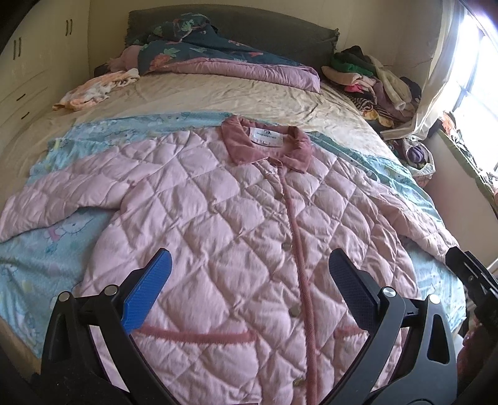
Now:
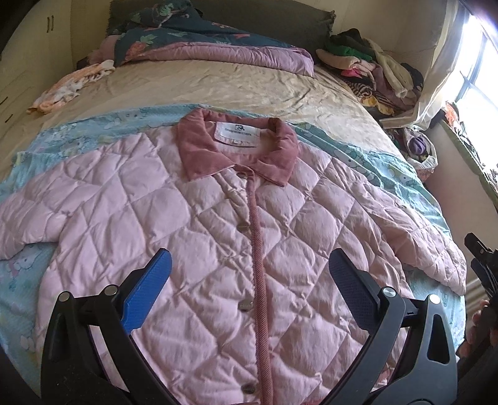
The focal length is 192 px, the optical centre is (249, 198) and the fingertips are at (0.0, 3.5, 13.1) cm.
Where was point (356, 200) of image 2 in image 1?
[357, 186]
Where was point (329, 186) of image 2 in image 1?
[336, 175]
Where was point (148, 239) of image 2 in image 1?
[209, 202]
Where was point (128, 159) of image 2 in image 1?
[183, 148]
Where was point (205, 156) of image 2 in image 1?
[246, 150]
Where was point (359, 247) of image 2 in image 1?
[362, 217]
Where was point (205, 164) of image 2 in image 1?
[247, 155]
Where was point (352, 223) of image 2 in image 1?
[355, 201]
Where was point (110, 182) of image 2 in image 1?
[171, 162]
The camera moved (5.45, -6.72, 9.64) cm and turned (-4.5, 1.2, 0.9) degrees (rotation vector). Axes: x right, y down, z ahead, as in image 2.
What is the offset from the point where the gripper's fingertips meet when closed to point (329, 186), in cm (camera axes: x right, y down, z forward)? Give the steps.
In image 1: (336, 175)
Lens distortion: small
With the camera's turn undone = (336, 175) rotated by (4.5, -1.2, -0.9) degrees = (332, 158)
Parallax in y = 158 - 186 = -28 px
Pixels from centre = 158 - 198 = -40 px
Depth = (focal length * move down - pixels from centre * move ahead) / parallax = (192 * (-6.72) - (-40) * 9.64) / (-28) = (-1290.24 - (-385.6)) / (-28) = -904.64 / (-28) = 32.3 cm
Right of the camera ~ 14.3 cm
Down from the camera ~ -2.2 cm
From the fingertips = (right, down, depth) - fingertips = (14.3, -2.2, 32.3) - (0.0, 3.5, 13.1) = (14.3, -5.7, 19.2) cm
If I closed now, would that point be between the fingertips? no
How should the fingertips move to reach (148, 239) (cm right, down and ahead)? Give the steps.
In image 1: (209, 202)
Lens distortion: too large to triangulate
Estimated depth ~ 20.6 cm
Right of the camera ~ -12.2 cm
Down from the camera ~ 5.0 cm
From the fingertips = (right, down, depth) - fingertips = (-12.2, 5.0, 20.6) - (0.0, 3.5, 13.1) = (-12.2, 1.5, 7.5) cm
If I closed now, would that point be between the fingertips? no
